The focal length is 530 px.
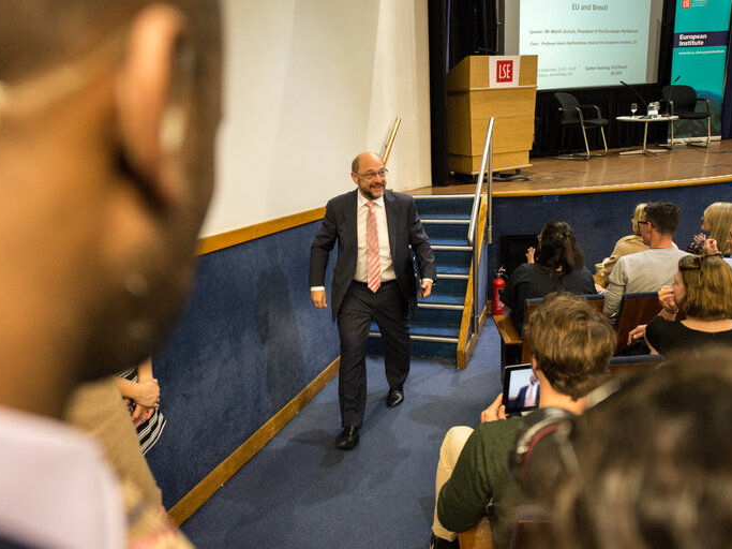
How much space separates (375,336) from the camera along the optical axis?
14.6 feet

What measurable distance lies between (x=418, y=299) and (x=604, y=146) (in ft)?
20.2

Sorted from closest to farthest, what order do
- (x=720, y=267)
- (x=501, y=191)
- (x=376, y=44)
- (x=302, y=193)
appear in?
1. (x=720, y=267)
2. (x=302, y=193)
3. (x=376, y=44)
4. (x=501, y=191)

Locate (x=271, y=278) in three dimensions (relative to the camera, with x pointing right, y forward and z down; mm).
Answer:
(-579, 3256, 23)

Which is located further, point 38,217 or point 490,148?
point 490,148

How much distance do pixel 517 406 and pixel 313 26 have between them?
284 centimetres

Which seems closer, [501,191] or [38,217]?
[38,217]

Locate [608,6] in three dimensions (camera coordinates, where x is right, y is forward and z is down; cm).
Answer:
(404, 868, -446)

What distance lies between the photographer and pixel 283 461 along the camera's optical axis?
310 cm

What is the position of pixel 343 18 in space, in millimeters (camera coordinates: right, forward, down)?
(-172, 4072, -1973)

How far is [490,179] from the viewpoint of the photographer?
16.9 ft

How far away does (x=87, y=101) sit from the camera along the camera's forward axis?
254mm

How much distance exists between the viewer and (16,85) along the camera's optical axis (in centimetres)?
24

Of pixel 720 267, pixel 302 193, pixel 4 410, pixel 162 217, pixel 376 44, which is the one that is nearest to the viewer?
pixel 4 410

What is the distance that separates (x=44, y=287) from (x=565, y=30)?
9742 millimetres

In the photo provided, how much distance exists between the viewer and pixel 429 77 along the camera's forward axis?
19.6 feet

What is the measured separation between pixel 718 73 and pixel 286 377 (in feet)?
33.6

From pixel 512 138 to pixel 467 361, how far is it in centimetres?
351

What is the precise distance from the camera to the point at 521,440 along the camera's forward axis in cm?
118

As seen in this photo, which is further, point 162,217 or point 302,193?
point 302,193

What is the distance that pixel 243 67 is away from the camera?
285 cm

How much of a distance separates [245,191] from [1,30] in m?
2.79

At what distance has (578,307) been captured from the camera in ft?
5.56
